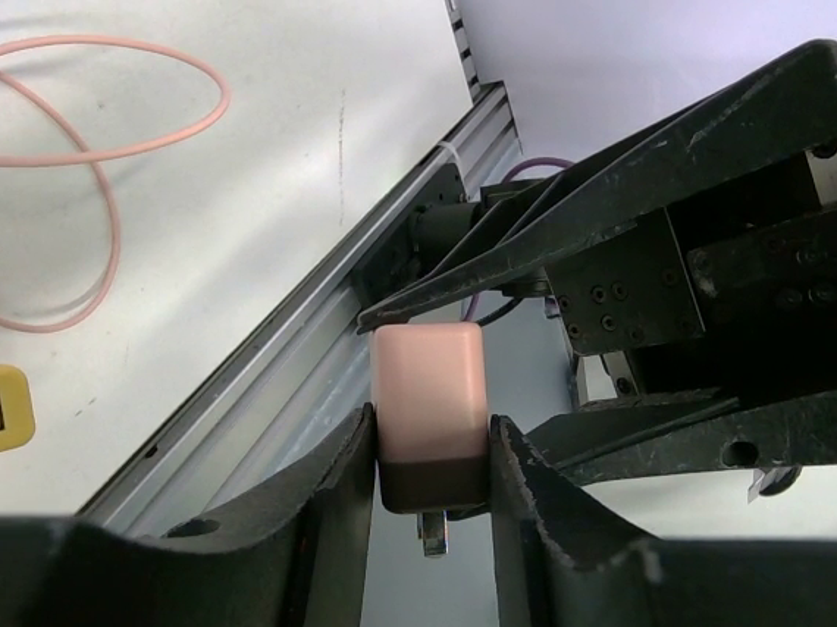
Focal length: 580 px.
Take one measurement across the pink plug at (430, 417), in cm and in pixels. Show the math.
Actual span ≈ 5.9 cm
Edges: (424, 324), (440, 554)
Apparent span = √((440 − 424)² + (554 − 324)²) = 231 px
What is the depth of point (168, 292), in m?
0.297
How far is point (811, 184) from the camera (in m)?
0.139
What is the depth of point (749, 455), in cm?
14.5
